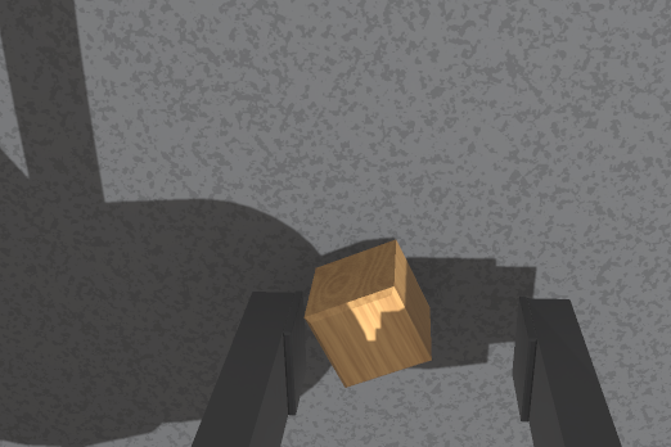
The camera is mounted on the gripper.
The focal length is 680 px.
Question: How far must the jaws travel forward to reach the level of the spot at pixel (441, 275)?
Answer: 1.3 cm

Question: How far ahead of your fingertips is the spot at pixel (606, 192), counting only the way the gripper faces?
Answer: 1.3 cm

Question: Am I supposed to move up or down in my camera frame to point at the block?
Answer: up

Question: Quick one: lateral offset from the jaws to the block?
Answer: left: 0.9 cm

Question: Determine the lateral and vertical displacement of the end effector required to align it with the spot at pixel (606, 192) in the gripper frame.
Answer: right: 4.6 cm; up: 3.2 cm

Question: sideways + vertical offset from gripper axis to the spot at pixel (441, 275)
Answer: right: 0.8 cm; up: 0.8 cm

